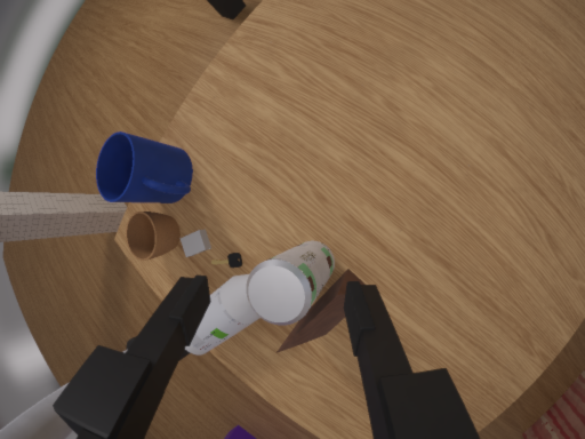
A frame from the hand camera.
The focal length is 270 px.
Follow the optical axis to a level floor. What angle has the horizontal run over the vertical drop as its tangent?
17°
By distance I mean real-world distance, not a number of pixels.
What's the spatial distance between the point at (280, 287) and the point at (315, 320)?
6.3 cm
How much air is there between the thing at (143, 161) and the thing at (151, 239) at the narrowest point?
1.2 cm
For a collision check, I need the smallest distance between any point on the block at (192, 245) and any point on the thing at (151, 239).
1.0 cm
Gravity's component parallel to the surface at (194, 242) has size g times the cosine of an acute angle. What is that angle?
90°
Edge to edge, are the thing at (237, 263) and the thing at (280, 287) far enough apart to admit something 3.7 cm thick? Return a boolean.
True
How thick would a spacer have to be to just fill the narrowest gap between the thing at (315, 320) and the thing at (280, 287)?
1.0 cm
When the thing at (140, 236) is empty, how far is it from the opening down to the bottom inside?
5.7 cm
